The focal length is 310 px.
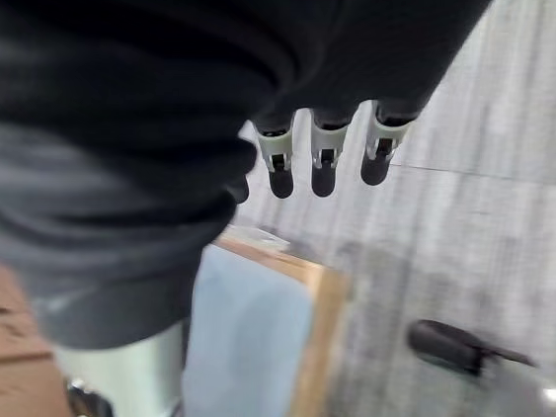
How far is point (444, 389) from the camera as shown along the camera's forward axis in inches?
21.48

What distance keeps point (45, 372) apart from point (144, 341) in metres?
0.134

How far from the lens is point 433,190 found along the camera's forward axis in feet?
2.035

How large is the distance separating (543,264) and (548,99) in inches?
11.85

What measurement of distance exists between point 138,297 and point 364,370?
2.083ft

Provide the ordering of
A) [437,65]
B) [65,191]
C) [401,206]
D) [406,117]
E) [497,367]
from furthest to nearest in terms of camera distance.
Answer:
[401,206], [497,367], [406,117], [437,65], [65,191]

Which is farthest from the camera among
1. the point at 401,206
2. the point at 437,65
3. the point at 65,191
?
the point at 401,206

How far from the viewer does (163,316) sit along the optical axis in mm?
81

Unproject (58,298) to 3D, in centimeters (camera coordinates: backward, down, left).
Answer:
(-6.8, 2.0, 4.9)

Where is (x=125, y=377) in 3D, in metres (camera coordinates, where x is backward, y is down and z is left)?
(-0.093, 0.052, 0.047)

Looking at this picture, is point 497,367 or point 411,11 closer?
point 411,11

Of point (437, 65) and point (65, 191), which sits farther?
point (437, 65)

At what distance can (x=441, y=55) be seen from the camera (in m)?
0.087

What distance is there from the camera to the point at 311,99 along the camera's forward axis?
4.17 inches

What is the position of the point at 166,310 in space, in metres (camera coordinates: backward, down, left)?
(-0.080, 0.027, 0.029)

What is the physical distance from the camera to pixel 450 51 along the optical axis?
8.7 cm

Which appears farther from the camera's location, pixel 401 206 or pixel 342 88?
pixel 401 206

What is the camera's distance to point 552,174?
555 mm

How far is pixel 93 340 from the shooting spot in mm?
71

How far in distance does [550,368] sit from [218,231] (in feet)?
2.230

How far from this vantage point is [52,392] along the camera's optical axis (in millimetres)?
178

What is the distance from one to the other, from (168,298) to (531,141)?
28.08 inches

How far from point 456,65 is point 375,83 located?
2.268 feet
